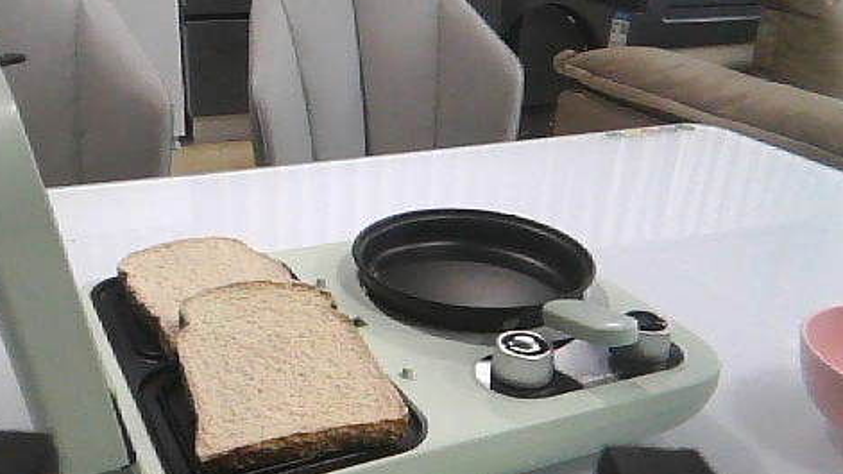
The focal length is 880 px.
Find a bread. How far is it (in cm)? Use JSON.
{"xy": [285, 380], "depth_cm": 45.7}
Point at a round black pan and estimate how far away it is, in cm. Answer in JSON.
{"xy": [460, 270], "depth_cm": 63.7}
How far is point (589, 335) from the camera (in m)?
0.469
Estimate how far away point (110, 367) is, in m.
0.501
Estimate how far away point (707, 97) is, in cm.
171.5
